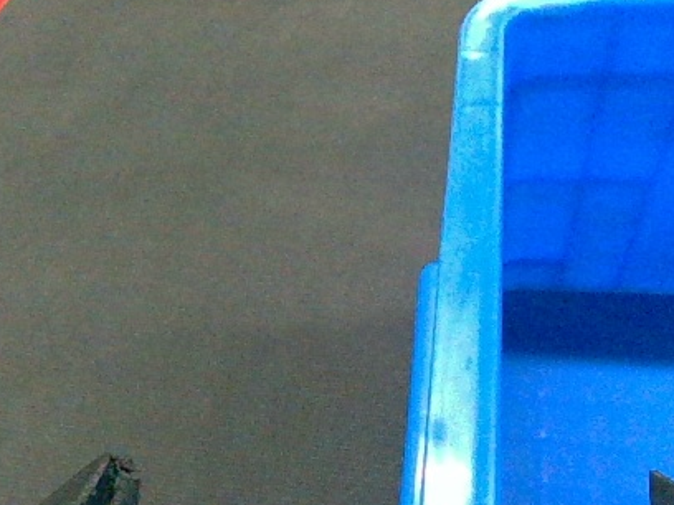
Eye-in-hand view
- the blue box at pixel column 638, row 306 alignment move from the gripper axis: right 14.5 cm, down 9.5 cm
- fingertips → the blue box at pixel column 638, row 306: 29.0 cm
